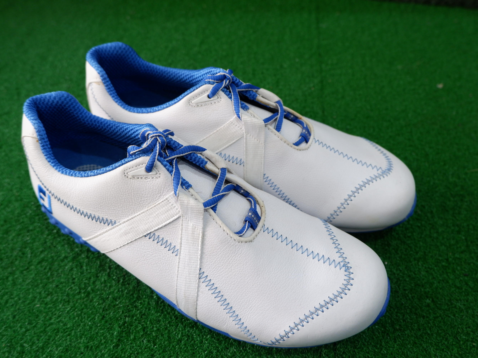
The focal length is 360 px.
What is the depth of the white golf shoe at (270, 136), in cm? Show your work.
Edge pixels: (87, 55), (414, 209)
Physical size across the view: about 30.7 cm
Apparent size = sqrt((414 - 87)^2 + (209 - 55)^2) = 361 px
Distance = focal length * physical size / apparent size = 360 * 30.7 / 361 = 30.6 cm
